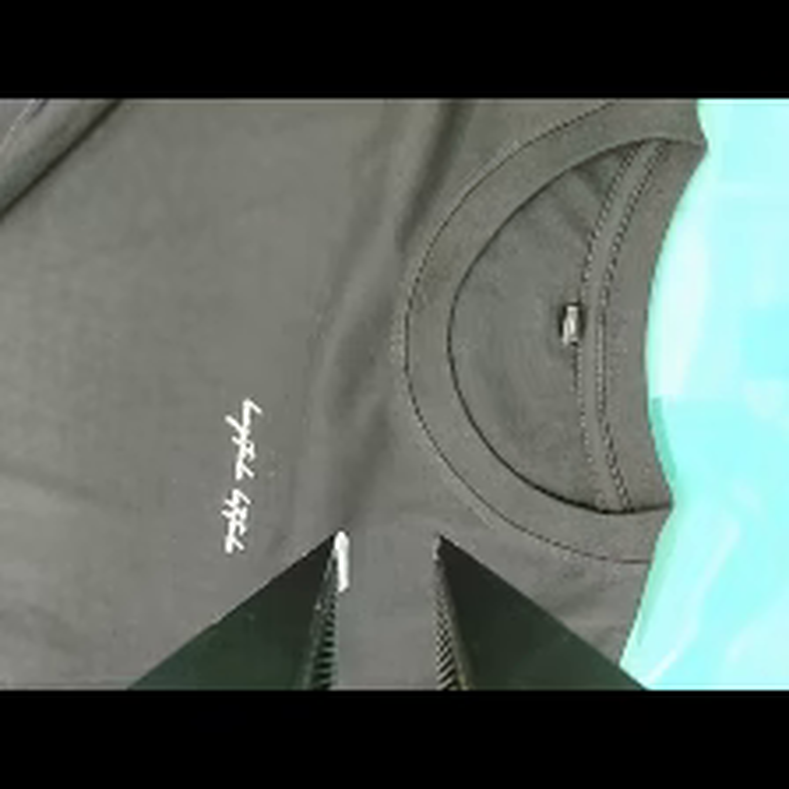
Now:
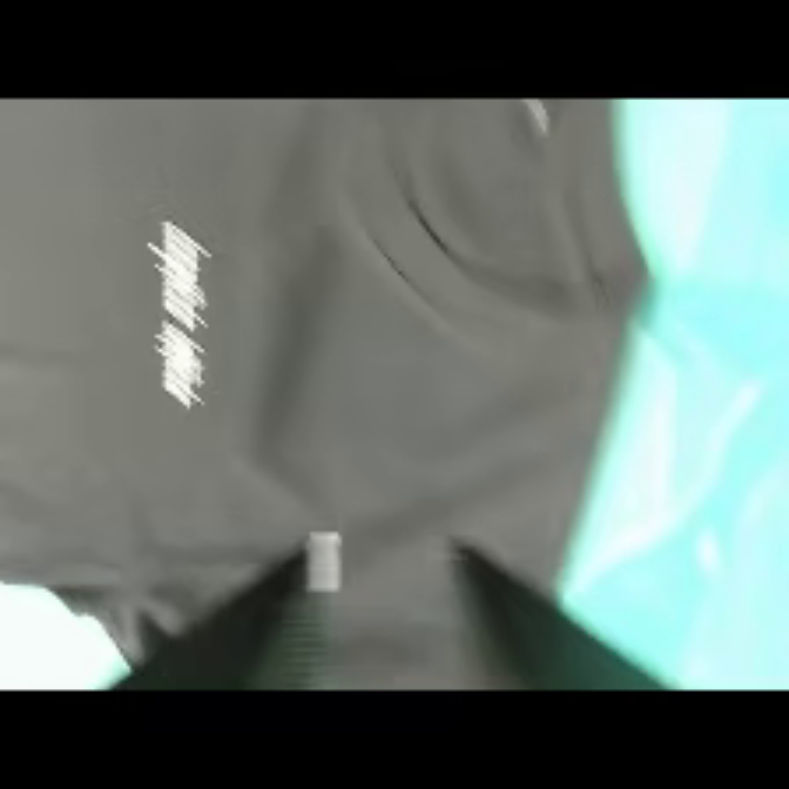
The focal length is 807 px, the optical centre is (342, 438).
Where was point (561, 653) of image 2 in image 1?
on the gripper
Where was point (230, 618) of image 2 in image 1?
on the gripper
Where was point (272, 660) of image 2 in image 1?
on the gripper
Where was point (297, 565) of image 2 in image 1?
on the gripper
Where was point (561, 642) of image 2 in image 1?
on the gripper
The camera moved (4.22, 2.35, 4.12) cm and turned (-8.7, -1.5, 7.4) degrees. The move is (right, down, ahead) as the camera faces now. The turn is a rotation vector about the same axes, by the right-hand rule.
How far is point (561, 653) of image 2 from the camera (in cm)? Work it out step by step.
Match in image 1: it moves with the camera, so can't triangulate
Depth by eye: about 11.0 cm
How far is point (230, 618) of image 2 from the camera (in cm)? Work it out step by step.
Match in image 1: it moves with the camera, so can't triangulate
Depth by eye: about 12.5 cm
